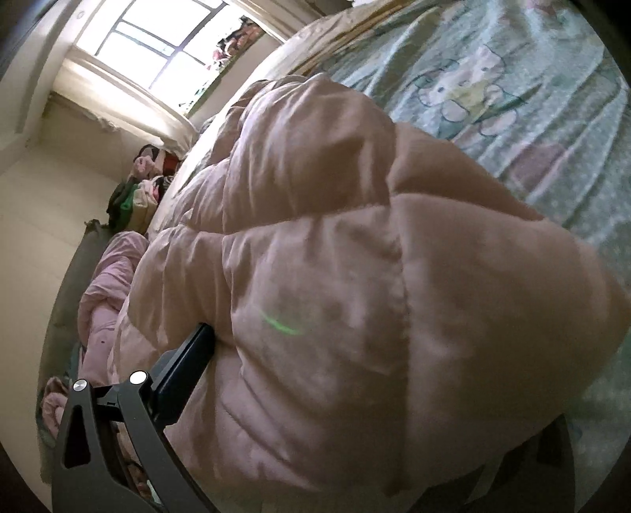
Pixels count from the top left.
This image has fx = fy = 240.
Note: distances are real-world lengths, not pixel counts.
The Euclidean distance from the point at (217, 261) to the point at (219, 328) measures 3.1 cm.
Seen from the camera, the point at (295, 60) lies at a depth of 47.9 cm.
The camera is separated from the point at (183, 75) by 197.6 cm.
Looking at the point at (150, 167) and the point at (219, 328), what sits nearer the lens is the point at (219, 328).
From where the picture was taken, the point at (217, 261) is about 10.4 cm away.
